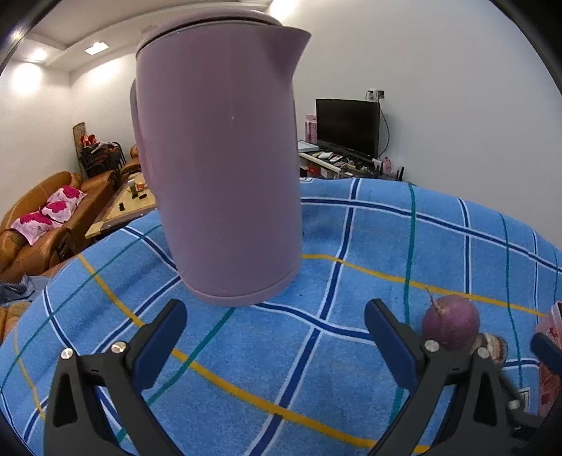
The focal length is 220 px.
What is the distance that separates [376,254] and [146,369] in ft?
0.729

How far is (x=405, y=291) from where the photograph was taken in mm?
179

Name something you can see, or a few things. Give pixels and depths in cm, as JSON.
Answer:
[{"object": "blue checked cloth", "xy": [351, 253], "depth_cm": 22.5}, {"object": "lilac kettle", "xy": [220, 158], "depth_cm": 12.0}]

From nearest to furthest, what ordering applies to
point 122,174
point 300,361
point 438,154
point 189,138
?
point 189,138
point 300,361
point 438,154
point 122,174

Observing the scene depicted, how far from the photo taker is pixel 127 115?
8.524ft

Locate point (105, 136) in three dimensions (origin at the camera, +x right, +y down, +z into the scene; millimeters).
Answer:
(-3000, -1826, 2579)

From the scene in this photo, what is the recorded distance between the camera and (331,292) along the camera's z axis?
188 mm

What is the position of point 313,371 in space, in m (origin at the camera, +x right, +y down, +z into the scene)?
(0.027, 0.092, 0.128)

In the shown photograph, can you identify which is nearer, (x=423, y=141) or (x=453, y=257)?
(x=453, y=257)

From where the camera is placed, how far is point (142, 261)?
21.2cm

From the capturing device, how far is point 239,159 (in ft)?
0.407

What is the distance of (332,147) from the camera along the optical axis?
1795 mm

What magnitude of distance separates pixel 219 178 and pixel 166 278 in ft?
0.471

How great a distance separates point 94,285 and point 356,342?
0.260 metres

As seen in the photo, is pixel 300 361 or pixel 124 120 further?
pixel 124 120

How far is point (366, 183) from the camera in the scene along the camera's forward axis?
0.252 meters

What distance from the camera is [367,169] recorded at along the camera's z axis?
1.373 metres

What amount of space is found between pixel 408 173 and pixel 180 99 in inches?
63.80
